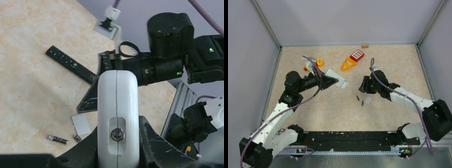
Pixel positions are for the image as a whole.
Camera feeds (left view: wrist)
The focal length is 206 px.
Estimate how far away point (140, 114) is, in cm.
62.1
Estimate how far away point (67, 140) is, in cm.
43.9
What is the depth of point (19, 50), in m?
0.506
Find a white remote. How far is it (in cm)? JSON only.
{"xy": [118, 94], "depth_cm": 8.5}
